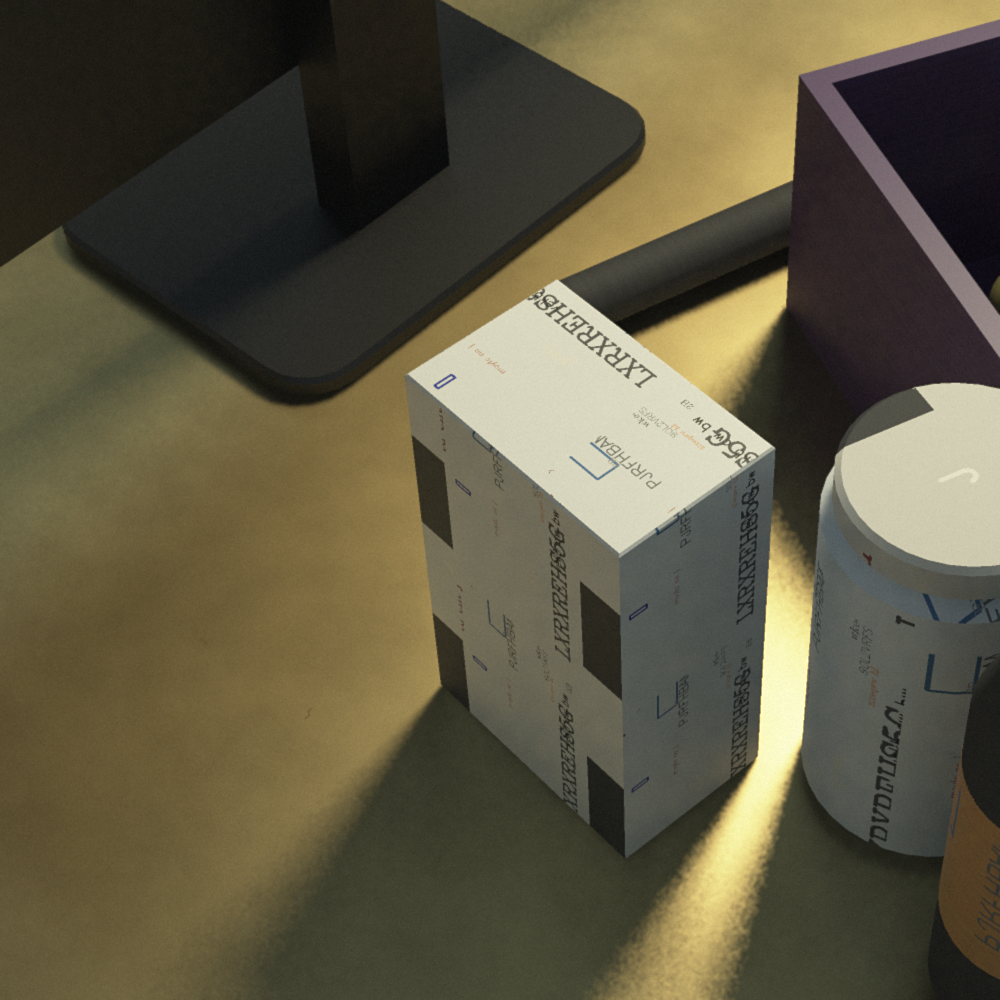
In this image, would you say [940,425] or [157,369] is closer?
[940,425]

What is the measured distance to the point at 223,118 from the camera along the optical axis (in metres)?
1.052

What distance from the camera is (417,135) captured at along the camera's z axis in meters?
0.995

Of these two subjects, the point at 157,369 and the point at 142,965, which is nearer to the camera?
the point at 142,965

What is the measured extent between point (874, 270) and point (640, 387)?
0.585 feet

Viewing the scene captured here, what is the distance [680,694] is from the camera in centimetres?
75.7

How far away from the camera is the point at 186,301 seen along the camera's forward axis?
3.204 feet

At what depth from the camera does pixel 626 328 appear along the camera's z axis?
0.967 m

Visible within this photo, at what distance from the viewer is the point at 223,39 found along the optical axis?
36.02 inches

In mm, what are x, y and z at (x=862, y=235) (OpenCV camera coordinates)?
(133, -97, 867)

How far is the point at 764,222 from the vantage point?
0.971 meters

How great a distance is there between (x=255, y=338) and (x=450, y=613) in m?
0.202

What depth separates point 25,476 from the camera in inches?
36.64

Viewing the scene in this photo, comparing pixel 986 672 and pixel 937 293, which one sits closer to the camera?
pixel 986 672

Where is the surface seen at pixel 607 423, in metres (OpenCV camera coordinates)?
(0.032, -0.023, 0.713)

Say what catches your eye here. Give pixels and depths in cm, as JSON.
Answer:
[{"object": "monitor", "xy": [252, 183], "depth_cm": 102.3}]

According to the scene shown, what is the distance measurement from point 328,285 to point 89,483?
0.435 feet

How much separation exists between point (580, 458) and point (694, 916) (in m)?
0.176
